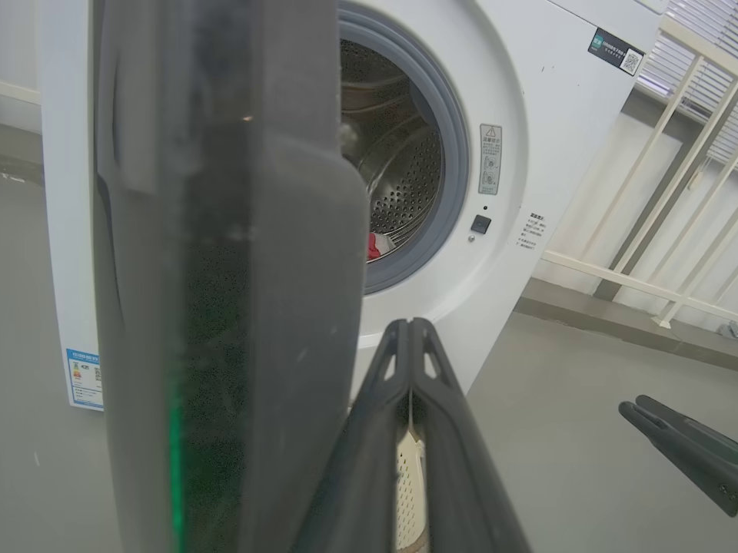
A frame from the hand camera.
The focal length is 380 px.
### what's the gap in depth from point (596, 61) to point (58, 257)
In cm, please. No need to be exact.
10 cm

### What is the distance between the camera and point (699, 175)? In cm, please. No need to be exact.
128 cm

### Who's farther from the camera here, point (19, 319) or point (729, 226)?
point (729, 226)

### Which object has the greater depth, point (699, 176) or point (440, 287)?
point (699, 176)

### what's the real distance point (58, 257) to point (699, 175)
In cm, please. No need to be exact.
185 cm

